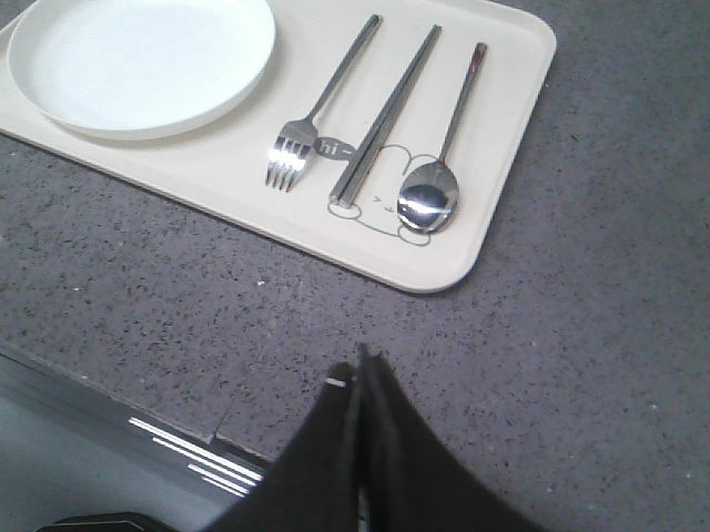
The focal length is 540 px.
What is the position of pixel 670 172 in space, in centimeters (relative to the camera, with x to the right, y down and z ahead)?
(21.1, -5.4, 36.5)

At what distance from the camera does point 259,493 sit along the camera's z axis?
69 millimetres

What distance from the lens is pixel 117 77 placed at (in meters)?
0.394

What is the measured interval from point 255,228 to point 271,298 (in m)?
0.044

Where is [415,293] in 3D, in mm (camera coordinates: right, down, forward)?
(37, 23, 314)

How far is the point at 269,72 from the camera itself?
1.326 ft

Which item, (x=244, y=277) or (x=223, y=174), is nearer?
(x=244, y=277)

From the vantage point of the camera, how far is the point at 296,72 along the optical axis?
0.405 metres

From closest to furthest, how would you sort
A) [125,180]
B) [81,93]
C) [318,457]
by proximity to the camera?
[318,457], [125,180], [81,93]

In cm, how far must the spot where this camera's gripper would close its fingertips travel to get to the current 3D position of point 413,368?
18.0

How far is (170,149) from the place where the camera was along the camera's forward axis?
0.363 meters

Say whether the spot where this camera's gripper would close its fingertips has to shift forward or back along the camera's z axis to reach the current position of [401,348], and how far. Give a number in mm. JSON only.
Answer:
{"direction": "forward", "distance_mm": 181}

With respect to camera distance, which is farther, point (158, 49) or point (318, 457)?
point (158, 49)

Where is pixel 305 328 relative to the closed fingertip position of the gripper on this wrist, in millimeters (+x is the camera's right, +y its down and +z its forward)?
(-28, 10, 185)

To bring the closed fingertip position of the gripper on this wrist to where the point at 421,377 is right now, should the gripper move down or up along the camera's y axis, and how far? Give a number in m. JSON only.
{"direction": "down", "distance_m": 0.034}

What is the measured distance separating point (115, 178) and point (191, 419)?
16.7 centimetres

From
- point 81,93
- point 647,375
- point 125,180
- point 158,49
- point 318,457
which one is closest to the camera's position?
point 318,457

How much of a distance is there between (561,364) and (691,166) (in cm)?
17.9

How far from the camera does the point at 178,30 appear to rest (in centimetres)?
42.1

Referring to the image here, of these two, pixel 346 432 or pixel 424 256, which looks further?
pixel 424 256

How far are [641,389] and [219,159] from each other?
283 millimetres

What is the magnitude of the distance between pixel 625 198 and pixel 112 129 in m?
0.329

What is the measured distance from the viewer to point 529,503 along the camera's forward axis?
0.259 meters

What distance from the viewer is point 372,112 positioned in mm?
386

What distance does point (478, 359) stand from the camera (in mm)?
295

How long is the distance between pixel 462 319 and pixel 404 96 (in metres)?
0.174

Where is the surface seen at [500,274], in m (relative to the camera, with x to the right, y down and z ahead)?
(0.088, 0.012, 0.323)
